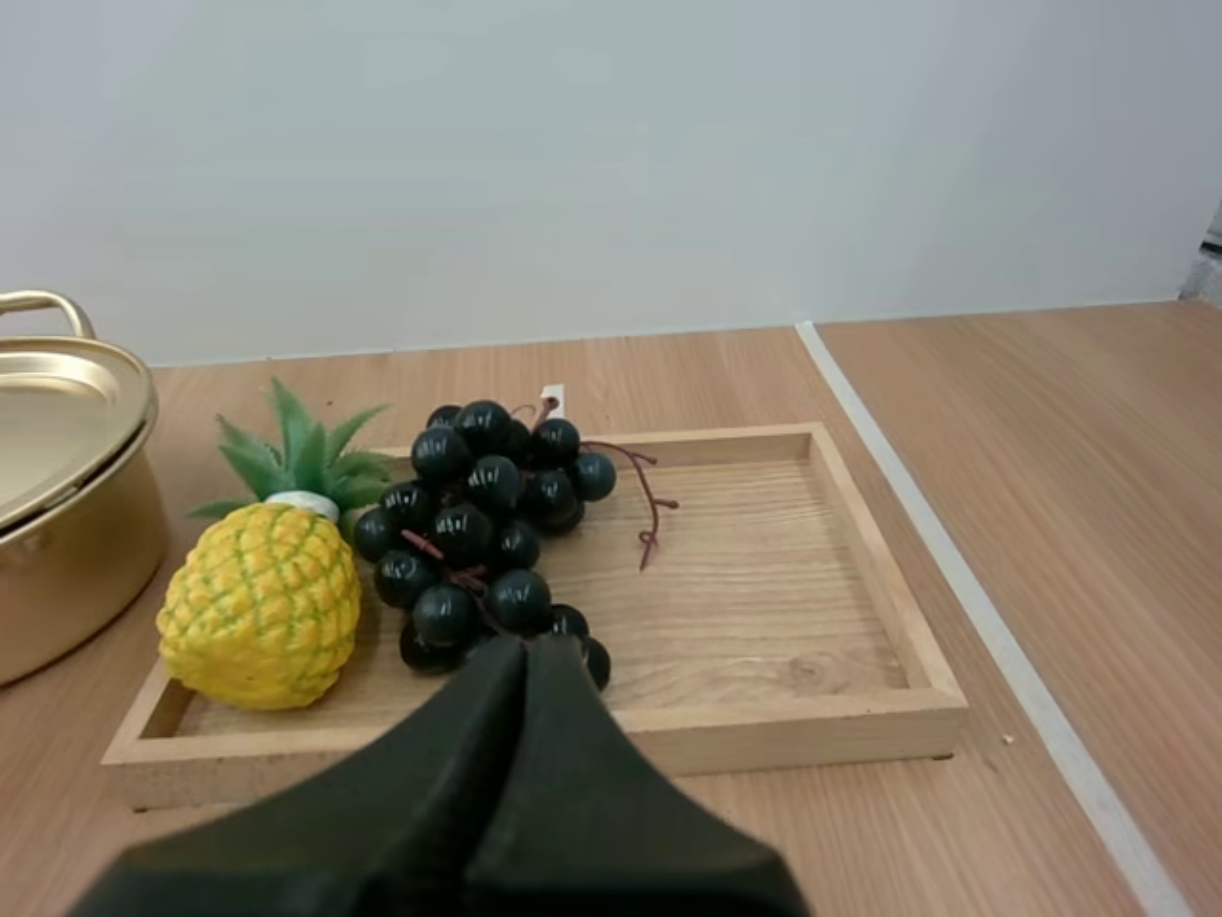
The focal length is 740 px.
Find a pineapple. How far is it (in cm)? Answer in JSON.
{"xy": [260, 598], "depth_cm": 22.0}
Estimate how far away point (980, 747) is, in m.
0.235
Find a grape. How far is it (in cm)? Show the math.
Position in the image: (482, 526)
Edges: (440, 512), (484, 557)
Apparent size = √((484 − 440)² + (557 − 512)²) = 63 px
Actual size ≈ 2.1 cm
Distance from the camera = focal length × actual size / apparent size = 740 × 2.1 / 63 = 24.7 cm
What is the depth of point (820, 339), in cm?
47.2
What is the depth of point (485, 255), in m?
0.446
